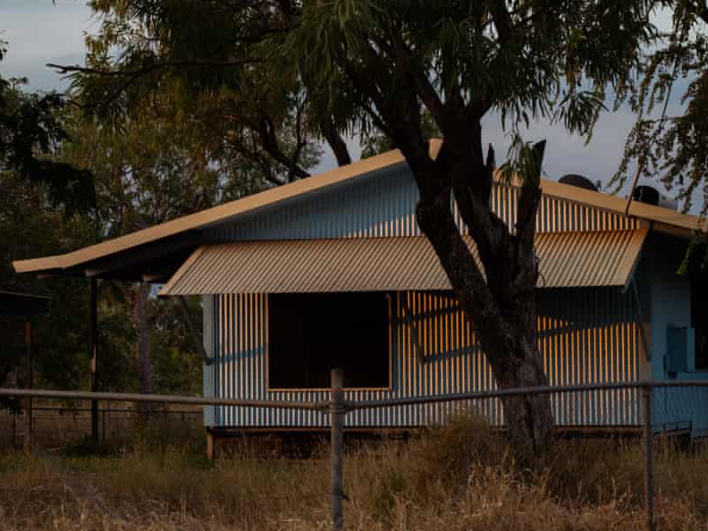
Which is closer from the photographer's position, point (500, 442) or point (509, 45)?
point (500, 442)

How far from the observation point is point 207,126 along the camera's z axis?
3017 cm

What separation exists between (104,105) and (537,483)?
8.12m

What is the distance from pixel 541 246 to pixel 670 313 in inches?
97.1

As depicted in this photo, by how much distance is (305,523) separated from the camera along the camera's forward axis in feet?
27.2

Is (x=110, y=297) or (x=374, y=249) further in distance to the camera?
(x=110, y=297)

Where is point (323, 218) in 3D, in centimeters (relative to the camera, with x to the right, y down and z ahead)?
(-48, -72, 1925)

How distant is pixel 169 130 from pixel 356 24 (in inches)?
780

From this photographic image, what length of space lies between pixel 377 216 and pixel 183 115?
11.3 metres

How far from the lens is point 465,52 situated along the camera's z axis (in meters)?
12.2

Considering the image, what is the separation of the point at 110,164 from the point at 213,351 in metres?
18.3

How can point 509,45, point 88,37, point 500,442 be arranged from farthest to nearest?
point 88,37
point 509,45
point 500,442

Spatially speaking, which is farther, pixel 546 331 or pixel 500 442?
pixel 546 331

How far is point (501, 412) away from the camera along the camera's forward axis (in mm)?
16125

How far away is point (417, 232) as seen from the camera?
18.8 metres

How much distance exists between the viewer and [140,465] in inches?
438

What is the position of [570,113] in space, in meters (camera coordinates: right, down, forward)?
(2.45, -1.72, 14.09)

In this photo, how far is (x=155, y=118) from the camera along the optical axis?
27.9 meters

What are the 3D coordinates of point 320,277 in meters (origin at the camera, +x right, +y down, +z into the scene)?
(-0.48, 0.17, 17.90)

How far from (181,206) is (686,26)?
2438 centimetres

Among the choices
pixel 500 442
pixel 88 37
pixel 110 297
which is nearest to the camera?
pixel 500 442

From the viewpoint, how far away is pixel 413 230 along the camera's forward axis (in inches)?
742

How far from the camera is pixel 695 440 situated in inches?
684
